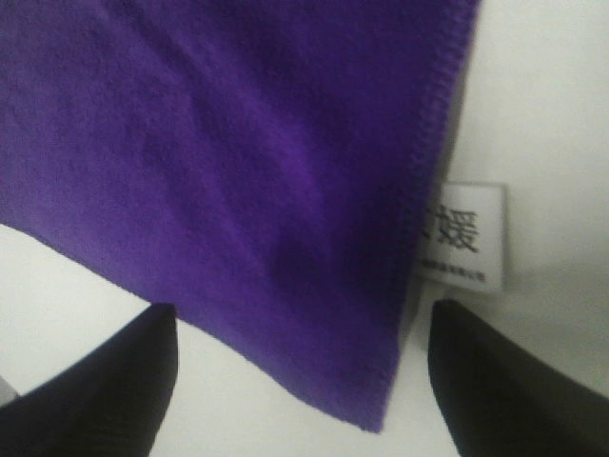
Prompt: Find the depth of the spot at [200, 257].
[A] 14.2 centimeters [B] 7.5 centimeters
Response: A

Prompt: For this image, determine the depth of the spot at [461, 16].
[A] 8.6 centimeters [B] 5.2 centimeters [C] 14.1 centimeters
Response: A

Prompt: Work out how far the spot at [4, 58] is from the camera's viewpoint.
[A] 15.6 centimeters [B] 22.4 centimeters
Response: A

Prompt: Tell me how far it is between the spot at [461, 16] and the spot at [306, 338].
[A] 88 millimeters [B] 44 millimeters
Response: A

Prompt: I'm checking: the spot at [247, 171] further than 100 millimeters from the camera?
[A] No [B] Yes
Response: B

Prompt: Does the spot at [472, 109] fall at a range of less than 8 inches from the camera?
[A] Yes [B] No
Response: A

